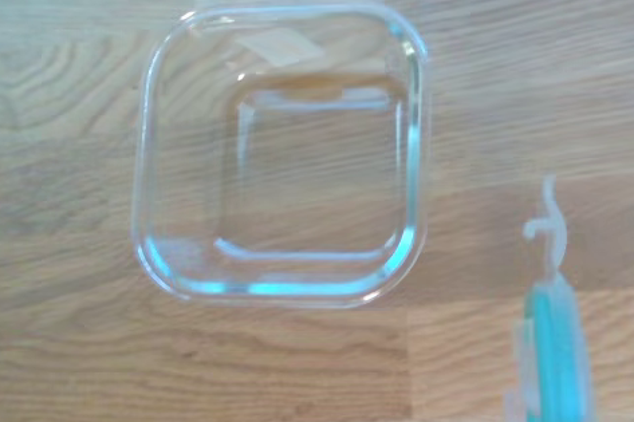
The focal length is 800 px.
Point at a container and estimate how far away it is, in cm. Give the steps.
Pixel: (284, 152)
Endpoints: (139, 148), (422, 156)
Apparent size = sqrt((422 - 139)^2 + (156 - 148)^2) = 283 px
Actual size ≈ 14.8 cm
Depth = focal length * actual size / apparent size = 800 * 14.8 / 283 = 41.8 cm
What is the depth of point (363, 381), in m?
0.377
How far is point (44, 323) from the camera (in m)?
0.412
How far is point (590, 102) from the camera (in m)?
0.377
